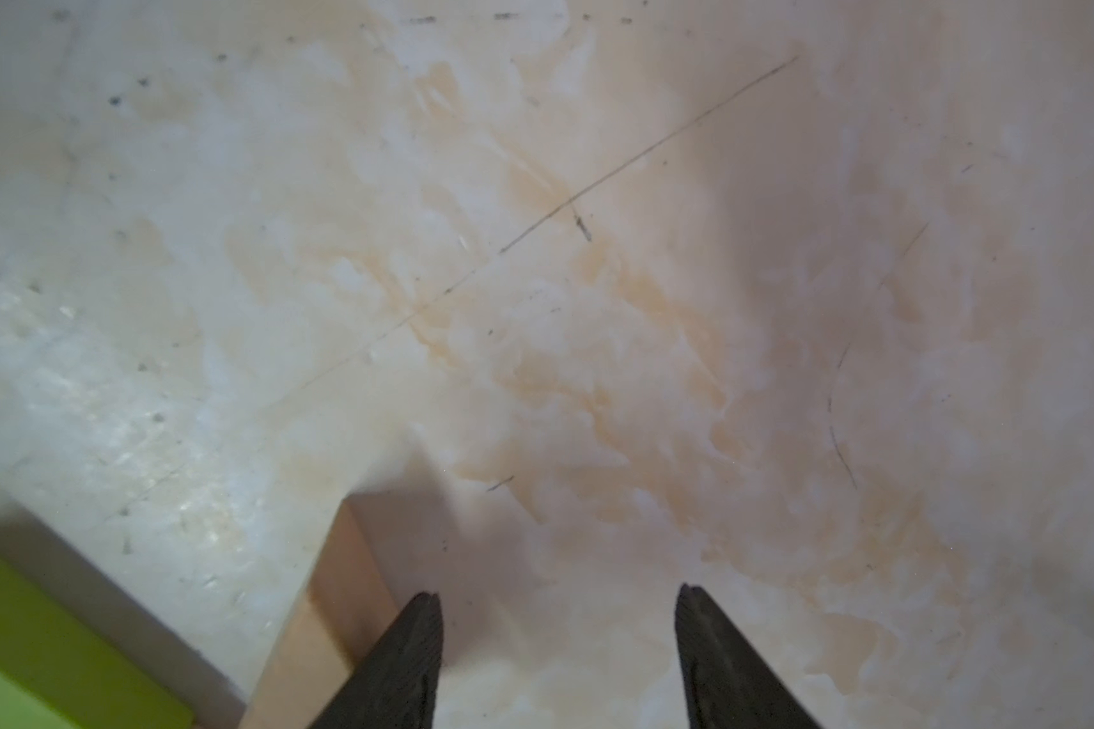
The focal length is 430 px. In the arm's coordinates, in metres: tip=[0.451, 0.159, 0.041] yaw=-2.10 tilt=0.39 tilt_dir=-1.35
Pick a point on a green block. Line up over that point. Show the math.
Green block: at (57, 701)
Where the gripper would land: (532, 545)
Gap right in the image ≈ -0.097 m
Gap up in the image ≈ -0.008 m
Image right, in the arm's axes = (cos(yaw), sin(yaw)) = (cos(-2.10), sin(-2.10)) = (-0.505, -0.863)
Image up, in the arm's axes = (-sin(yaw), cos(yaw)) = (0.863, -0.505)
Move = gap right × image right + gap up × image up = -0.097 × (-0.505, -0.863) + (-0.008) × (0.863, -0.505) = (0.042, 0.088) m
Goal = tip + move = (0.451, 0.159) + (0.042, 0.088) = (0.493, 0.247) m
Distance to move = √(0.042² + 0.088²) = 0.098 m
Lined up to begin with (within 0.02 m)? 0.098 ≥ 0.02, so no
